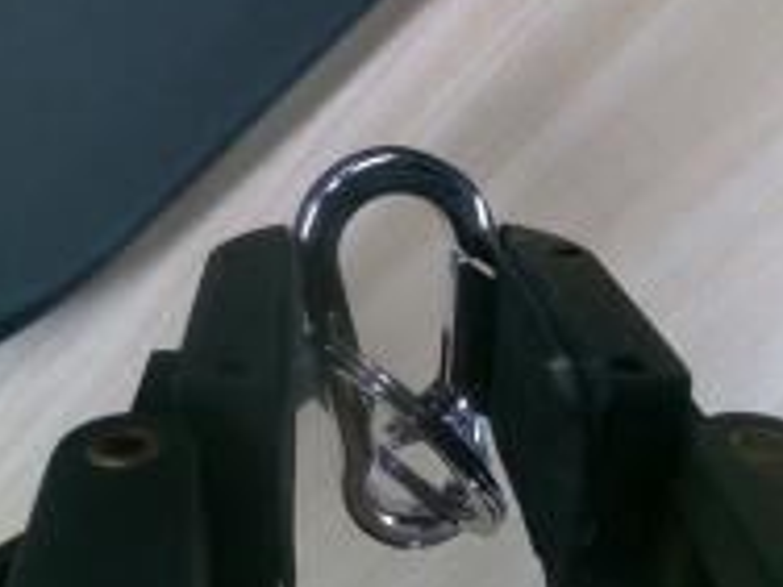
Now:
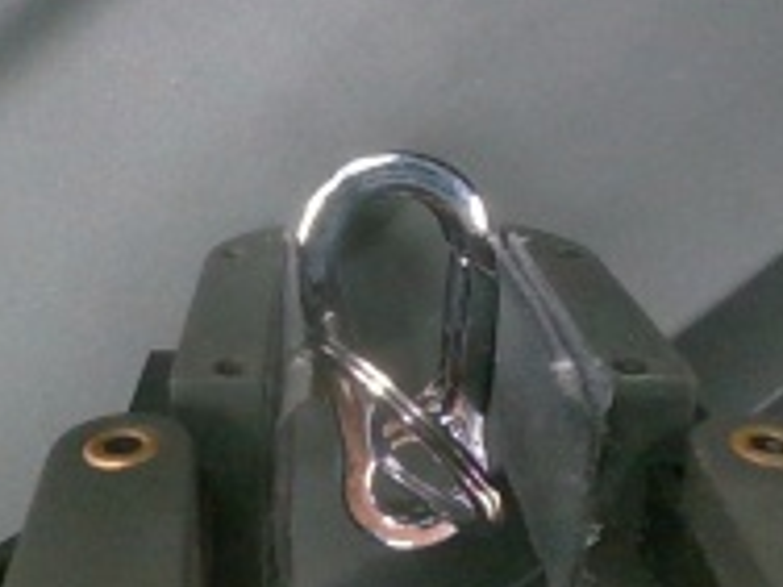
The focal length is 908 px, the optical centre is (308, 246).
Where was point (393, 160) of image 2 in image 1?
moved
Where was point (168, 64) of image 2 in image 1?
out of view
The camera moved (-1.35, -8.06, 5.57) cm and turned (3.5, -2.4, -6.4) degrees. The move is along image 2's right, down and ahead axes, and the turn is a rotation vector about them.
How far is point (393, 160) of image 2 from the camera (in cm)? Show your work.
In image 1: it moved, so can't triangulate
Depth ≈ 11.0 cm
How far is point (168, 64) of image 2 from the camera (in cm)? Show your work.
In image 1: out of view, so can't triangulate
Depth ≈ 12.5 cm
